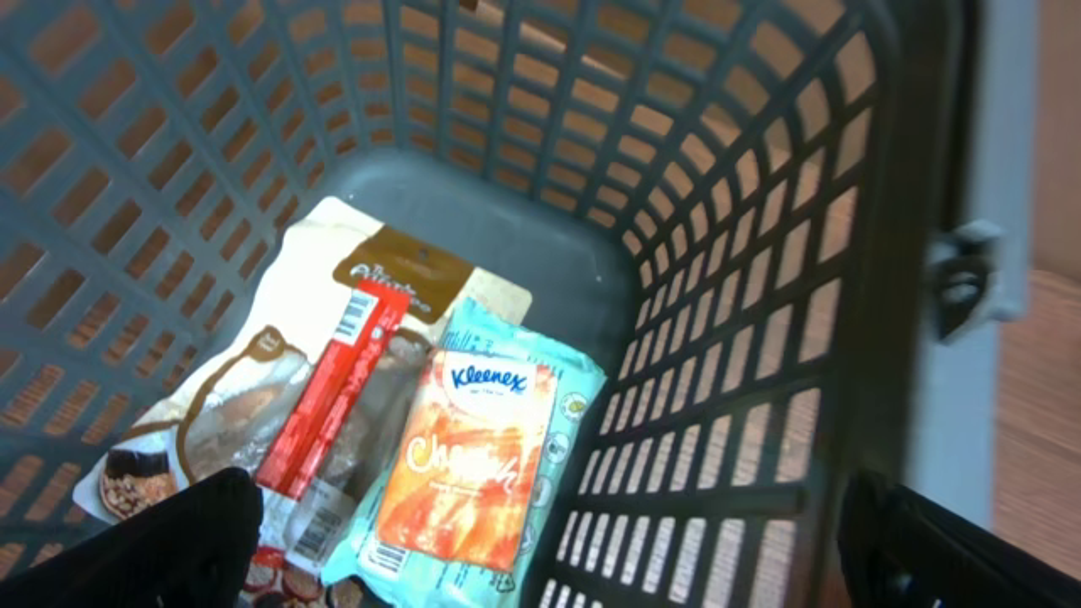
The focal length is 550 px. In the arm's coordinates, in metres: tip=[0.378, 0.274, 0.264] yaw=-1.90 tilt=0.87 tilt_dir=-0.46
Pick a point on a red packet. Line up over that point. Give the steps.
Red packet: at (335, 397)
Going straight down, the gripper lands at: (489, 518)
Gap right in the image ≈ -0.079 m
Gap up in the image ≈ 0.062 m
Image right, in the arm's axes = (cos(yaw), sin(yaw)) = (cos(-1.90), sin(-1.90)) = (-0.323, -0.946)
Image up, in the arm's axes = (-sin(yaw), cos(yaw)) = (0.946, -0.323)
Move = gap right · image right + gap up · image up = -0.079 · (-0.323, -0.946) + 0.062 · (0.946, -0.323) = (0.084, 0.055) m
New position = tip + move = (0.378, 0.274) + (0.084, 0.055) = (0.462, 0.329) m
Length of the move = √(0.084² + 0.055²) = 0.100 m
Lined up before moving (within 0.02 m)? 0.100 ≥ 0.02, so no
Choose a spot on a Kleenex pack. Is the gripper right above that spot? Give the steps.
Kleenex pack: at (482, 465)
Going straight down, the gripper lands at: (489, 518)
Gap right in the image ≈ -0.003 m
Gap up in the image ≈ 0.019 m
Image right, in the arm's axes = (cos(yaw), sin(yaw)) = (cos(-1.90), sin(-1.90)) = (-0.323, -0.946)
Image up, in the arm's axes = (-sin(yaw), cos(yaw)) = (0.946, -0.323)
Move = gap right · image right + gap up · image up = -0.003 · (-0.323, -0.946) + 0.019 · (0.946, -0.323) = (0.019, -0.003) m
New position = tip + move = (0.378, 0.274) + (0.019, -0.003) = (0.397, 0.271) m
Length of the move = √(0.019² + (-0.003)²) = 0.019 m
Lined up (within 0.02 m)? 0.019 < 0.02, so yes
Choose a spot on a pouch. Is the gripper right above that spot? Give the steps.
Pouch: at (397, 269)
Going straight down, the gripper lands at: (489, 518)
Gap right in the image ≈ -0.058 m
Gap up in the image ≈ 0.150 m
Image right, in the arm's axes = (cos(yaw), sin(yaw)) = (cos(-1.90), sin(-1.90)) = (-0.323, -0.946)
Image up, in the arm's axes = (-sin(yaw), cos(yaw)) = (0.946, -0.323)
Move = gap right · image right + gap up · image up = -0.058 · (-0.323, -0.946) + 0.150 · (0.946, -0.323) = (0.161, 0.006) m
New position = tip + move = (0.378, 0.274) + (0.161, 0.006) = (0.539, 0.280) m
Length of the move = √(0.161² + 0.006²) = 0.161 m
Lined up (within 0.02 m)? 0.161 ≥ 0.02, so no
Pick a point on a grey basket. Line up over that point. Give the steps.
Grey basket: at (742, 389)
Going straight down, the gripper lands at: (489, 518)
Gap right in the image ≈ 0.083 m
Gap up in the image ≈ 0.042 m
Image right, in the arm's axes = (cos(yaw), sin(yaw)) = (cos(-1.90), sin(-1.90)) = (-0.323, -0.946)
Image up, in the arm's axes = (-sin(yaw), cos(yaw)) = (0.946, -0.323)
Move = gap right · image right + gap up · image up = 0.083 · (-0.323, -0.946) + 0.042 · (0.946, -0.323) = (0.013, -0.092) m
New position = tip + move = (0.378, 0.274) + (0.013, -0.092) = (0.391, 0.182) m
Length of the move = √(0.013² + (-0.092)²) = 0.093 m
Lined up before moving (within 0.02 m)? 0.093 ≥ 0.02, so no
